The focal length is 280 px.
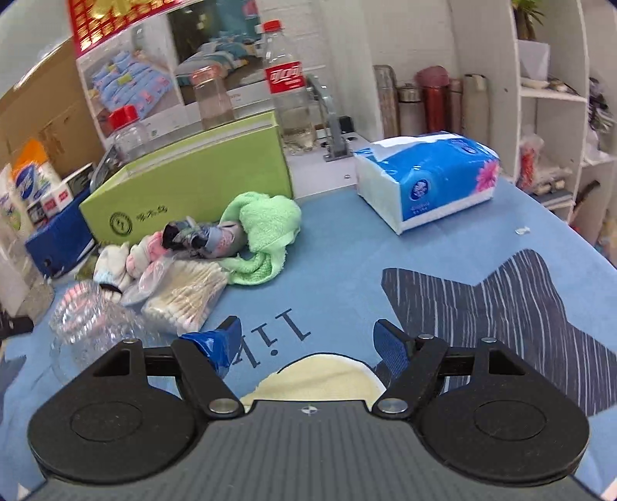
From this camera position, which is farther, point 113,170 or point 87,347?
point 113,170

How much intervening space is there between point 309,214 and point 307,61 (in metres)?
0.402

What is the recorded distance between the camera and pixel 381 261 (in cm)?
24.2

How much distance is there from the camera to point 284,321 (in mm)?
213

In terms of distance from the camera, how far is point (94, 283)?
0.533 feet

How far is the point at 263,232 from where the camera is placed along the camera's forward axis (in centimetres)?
25.4

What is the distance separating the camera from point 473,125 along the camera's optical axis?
20.70 inches

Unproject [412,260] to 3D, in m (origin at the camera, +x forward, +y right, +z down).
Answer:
(0.235, 0.087, 0.007)

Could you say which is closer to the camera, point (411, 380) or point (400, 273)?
point (411, 380)

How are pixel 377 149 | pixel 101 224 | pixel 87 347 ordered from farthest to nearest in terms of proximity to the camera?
pixel 101 224, pixel 377 149, pixel 87 347

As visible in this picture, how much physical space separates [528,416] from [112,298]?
32.1 cm

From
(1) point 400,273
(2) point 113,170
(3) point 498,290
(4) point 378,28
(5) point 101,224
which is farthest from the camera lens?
(4) point 378,28

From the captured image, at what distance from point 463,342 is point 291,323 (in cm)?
12.4

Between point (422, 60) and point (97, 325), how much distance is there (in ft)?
2.416

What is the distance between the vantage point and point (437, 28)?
47.3 centimetres

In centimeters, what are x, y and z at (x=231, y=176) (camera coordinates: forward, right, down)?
(30.3, -8.7, -8.4)

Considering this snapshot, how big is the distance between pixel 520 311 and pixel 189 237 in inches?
11.38

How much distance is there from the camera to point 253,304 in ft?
0.764

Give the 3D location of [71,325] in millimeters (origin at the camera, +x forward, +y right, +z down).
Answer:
(136, -157, 48)

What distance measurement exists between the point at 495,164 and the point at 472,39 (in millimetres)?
465

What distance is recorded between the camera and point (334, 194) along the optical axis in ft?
1.130

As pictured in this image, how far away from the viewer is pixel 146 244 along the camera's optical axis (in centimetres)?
28.6

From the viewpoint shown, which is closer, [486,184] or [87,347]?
[87,347]
